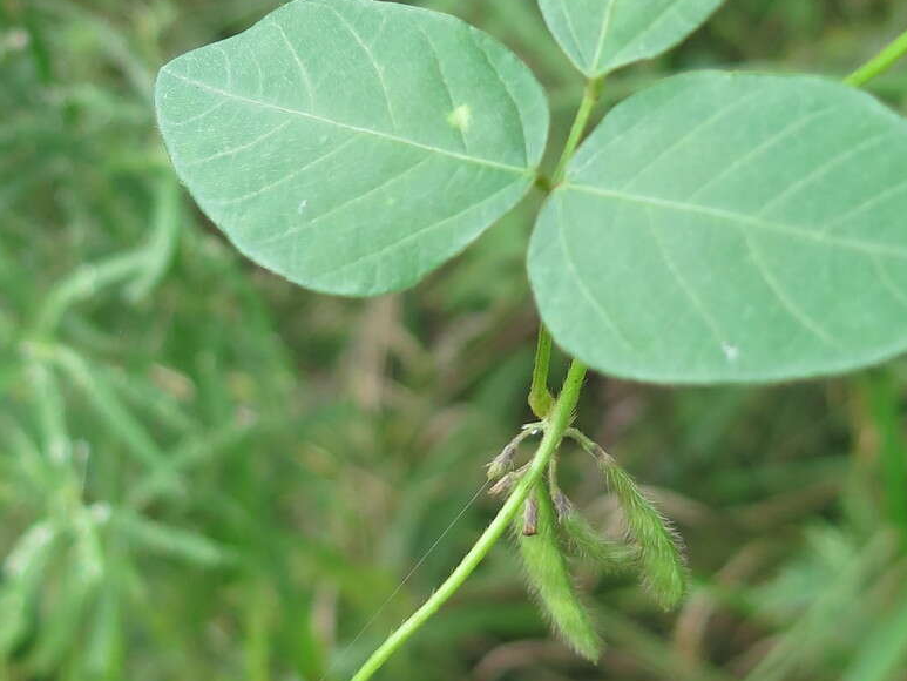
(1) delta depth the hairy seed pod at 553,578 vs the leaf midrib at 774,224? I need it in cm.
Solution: 5.0
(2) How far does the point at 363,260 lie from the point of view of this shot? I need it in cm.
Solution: 23.8
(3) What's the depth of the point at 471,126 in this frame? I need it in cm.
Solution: 24.9
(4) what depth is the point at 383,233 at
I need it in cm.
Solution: 24.1
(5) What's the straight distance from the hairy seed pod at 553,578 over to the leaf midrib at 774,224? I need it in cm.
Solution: 7.1
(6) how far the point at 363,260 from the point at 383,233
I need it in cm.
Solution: 0.5
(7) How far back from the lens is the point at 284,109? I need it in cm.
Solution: 24.5
